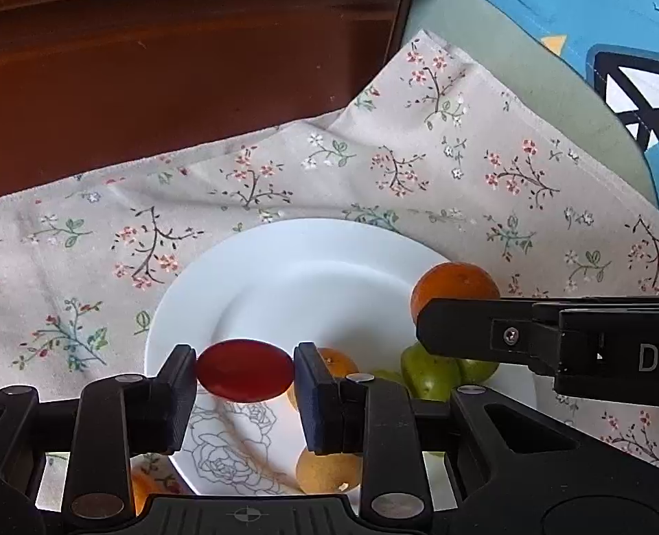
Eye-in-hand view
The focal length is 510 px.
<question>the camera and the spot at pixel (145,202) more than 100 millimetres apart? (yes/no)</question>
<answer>yes</answer>
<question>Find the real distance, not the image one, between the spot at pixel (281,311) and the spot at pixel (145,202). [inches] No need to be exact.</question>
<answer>The distance is about 4 inches.</answer>
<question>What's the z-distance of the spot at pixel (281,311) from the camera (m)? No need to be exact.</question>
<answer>The spot at pixel (281,311) sits about 0.28 metres away.</answer>
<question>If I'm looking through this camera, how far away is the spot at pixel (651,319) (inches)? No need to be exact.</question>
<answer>I'd estimate 4 inches.</answer>
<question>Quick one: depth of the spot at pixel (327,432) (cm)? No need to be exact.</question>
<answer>That's 11 centimetres.</answer>
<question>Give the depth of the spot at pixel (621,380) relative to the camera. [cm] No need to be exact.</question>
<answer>Looks like 10 centimetres.</answer>
